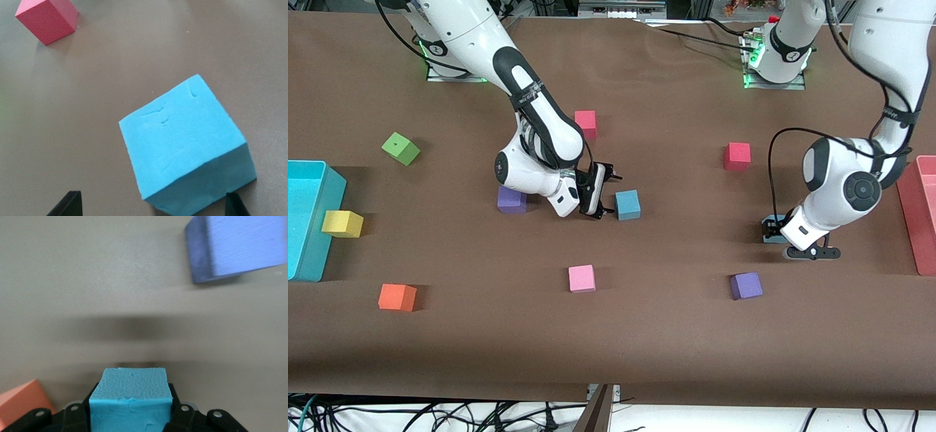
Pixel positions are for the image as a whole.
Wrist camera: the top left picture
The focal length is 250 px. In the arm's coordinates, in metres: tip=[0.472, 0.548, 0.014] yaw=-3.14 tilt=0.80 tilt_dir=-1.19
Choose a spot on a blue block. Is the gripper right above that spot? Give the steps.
Blue block: at (185, 145)
Spot straight below the gripper: (155, 197)
Offset right in the picture ≈ 0.034 m
Offset up in the picture ≈ 0.015 m
Picture right, in the arm's axes = (cos(yaw), sin(yaw)) = (cos(-3.14), sin(-3.14)) = (-1.000, -0.002)
Picture up, in the arm's axes = (-sin(yaw), cos(yaw)) = (0.002, -1.000)
Move = offset right · picture right + offset up · picture up = 0.034 · (-1.000, -0.002) + 0.015 · (0.002, -1.000) = (-0.034, -0.015) m
Goal = tip + move = (0.472, 0.548) + (-0.034, -0.015) = (0.438, 0.533) m
Length of the move = √((-0.034)² + (-0.015)²) = 0.037 m
Lined up (within 0.02 m)? 0.037 ≥ 0.02, so no
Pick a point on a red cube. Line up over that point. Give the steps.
Red cube: at (48, 11)
Spot straight below the gripper: (155, 197)
Offset right in the picture ≈ -0.168 m
Offset up in the picture ≈ 0.276 m
Picture right, in the arm's axes = (cos(yaw), sin(yaw)) = (cos(-3.14), sin(-3.14)) = (-1.000, -0.002)
Picture up, in the arm's axes = (-sin(yaw), cos(yaw)) = (0.002, -1.000)
Move = offset right · picture right + offset up · picture up = -0.168 · (-1.000, -0.002) + 0.276 · (0.002, -1.000) = (0.169, -0.276) m
Goal = tip + move = (0.472, 0.548) + (0.169, -0.276) = (0.641, 0.272) m
Length of the move = √(0.169² + (-0.276)²) = 0.324 m
Lined up before the move (within 0.02 m)? 0.324 ≥ 0.02, so no
